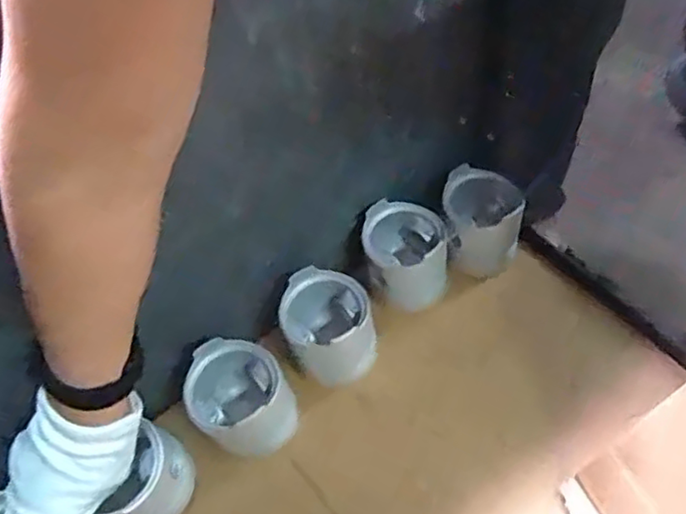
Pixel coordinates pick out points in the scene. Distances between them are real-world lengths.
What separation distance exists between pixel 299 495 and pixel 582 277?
37.1 centimetres

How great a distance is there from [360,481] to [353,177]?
28.1cm

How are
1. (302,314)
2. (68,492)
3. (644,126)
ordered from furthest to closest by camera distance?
(644,126)
(302,314)
(68,492)

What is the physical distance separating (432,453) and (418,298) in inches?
6.31

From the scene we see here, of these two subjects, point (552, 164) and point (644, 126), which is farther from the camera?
point (644, 126)

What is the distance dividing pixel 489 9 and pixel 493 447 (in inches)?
16.00

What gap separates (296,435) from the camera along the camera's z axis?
60.8 cm

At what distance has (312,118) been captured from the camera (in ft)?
1.727

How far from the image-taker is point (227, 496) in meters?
0.599

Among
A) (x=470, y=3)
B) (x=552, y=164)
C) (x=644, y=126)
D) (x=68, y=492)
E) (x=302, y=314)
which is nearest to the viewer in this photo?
(x=68, y=492)

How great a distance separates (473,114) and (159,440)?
0.424 m

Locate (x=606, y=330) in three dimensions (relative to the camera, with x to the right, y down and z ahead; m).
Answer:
(0.273, 0.075, 0.629)

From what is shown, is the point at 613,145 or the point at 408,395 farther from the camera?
the point at 613,145

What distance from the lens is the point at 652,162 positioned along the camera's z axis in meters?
1.000

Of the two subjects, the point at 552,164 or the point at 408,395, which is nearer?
the point at 408,395

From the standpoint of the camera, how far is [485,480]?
57.0cm

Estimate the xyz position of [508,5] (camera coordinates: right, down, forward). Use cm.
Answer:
(15.6, -23.4, 57.4)

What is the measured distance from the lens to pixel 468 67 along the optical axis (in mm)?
600

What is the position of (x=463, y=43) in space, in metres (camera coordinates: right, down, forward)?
(0.114, -0.198, 0.576)

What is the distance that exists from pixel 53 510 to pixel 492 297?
0.436 m

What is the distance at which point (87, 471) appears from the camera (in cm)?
46.8

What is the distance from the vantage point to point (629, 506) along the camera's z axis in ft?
1.616

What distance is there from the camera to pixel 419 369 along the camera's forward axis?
2.100 ft
